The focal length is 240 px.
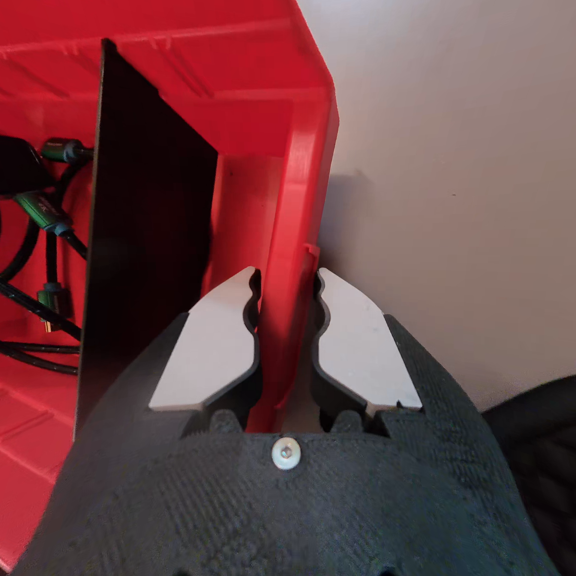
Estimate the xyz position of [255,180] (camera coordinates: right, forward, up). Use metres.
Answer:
(-0.021, 0.156, 0.069)

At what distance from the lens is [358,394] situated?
0.214ft

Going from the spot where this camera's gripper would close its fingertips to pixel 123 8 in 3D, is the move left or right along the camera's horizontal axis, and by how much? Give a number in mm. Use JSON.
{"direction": "left", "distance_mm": 55}

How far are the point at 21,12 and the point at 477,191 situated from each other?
0.209m

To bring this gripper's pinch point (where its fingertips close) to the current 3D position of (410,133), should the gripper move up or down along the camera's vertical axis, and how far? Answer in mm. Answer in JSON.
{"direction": "up", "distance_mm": 75}

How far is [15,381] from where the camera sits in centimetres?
18.2

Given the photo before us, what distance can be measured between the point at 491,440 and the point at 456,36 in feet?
0.591

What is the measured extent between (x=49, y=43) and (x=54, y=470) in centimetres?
20.7

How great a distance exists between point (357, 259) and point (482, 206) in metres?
0.067

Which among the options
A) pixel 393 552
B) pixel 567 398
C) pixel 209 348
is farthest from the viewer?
pixel 567 398

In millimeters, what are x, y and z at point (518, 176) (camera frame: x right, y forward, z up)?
(114, 120, 55)

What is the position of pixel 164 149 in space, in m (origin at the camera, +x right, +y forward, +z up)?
(-0.062, 0.122, 0.069)

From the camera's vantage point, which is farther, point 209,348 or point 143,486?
point 209,348

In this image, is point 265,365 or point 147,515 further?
point 265,365

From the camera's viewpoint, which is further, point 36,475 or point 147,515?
point 36,475

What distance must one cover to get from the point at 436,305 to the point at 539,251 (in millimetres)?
52

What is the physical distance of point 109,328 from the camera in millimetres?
113

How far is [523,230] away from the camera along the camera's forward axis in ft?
0.397

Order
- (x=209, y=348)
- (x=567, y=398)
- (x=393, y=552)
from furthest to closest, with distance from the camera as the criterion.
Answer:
(x=567, y=398) > (x=209, y=348) > (x=393, y=552)

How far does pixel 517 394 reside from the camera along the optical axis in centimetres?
12.7

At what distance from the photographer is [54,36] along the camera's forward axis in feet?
0.324

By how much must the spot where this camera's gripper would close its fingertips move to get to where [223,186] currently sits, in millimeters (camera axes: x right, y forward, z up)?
(-43, 19, 60)

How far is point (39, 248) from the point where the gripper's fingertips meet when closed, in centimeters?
23.6

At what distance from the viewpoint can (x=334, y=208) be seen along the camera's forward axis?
148 millimetres

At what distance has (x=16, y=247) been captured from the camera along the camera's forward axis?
0.218m

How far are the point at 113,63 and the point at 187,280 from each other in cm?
10.4

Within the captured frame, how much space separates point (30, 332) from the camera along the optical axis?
0.749ft
